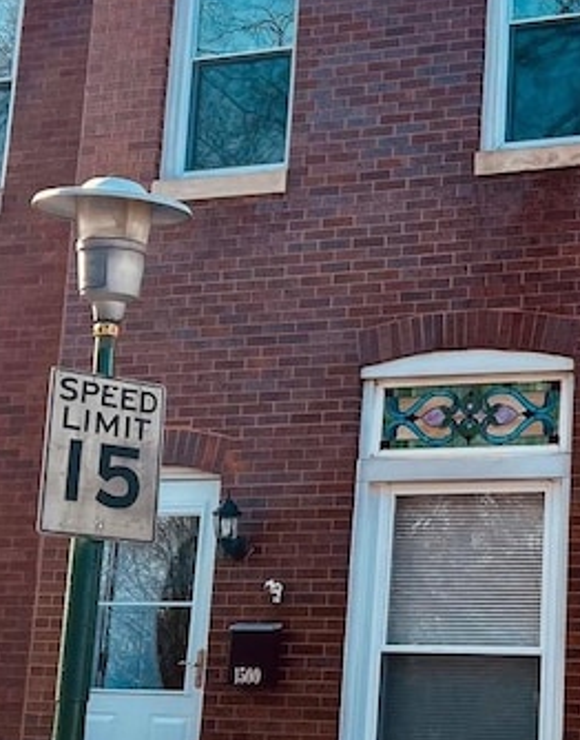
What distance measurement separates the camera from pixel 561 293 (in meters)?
9.34

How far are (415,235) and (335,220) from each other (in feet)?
1.79

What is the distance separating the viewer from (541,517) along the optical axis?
30.1 feet

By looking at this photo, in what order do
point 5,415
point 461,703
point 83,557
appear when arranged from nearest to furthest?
point 83,557
point 461,703
point 5,415

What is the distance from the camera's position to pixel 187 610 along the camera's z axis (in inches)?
394

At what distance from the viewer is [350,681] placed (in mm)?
9302

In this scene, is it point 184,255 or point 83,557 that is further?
point 184,255

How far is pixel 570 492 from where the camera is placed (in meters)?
9.02

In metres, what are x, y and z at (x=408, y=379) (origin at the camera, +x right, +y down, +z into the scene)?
(0.70, 0.06, 9.63)

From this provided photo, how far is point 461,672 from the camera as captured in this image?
9.20 m

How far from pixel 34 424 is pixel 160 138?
203cm

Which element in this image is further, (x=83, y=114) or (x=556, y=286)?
(x=83, y=114)

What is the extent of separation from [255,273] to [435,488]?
1.82 meters

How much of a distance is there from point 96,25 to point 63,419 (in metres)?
5.67

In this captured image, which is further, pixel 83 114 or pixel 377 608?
pixel 83 114

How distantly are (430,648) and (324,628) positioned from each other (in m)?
0.63

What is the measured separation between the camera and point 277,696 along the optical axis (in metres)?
9.43

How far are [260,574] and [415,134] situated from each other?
282 cm

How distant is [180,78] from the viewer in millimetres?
11036

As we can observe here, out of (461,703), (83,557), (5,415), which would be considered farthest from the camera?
(5,415)

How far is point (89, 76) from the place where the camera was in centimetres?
1123

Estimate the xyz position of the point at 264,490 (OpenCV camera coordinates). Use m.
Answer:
(-0.15, 0.72, 9.82)

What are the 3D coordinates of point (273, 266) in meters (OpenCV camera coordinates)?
(-0.10, -0.63, 10.18)
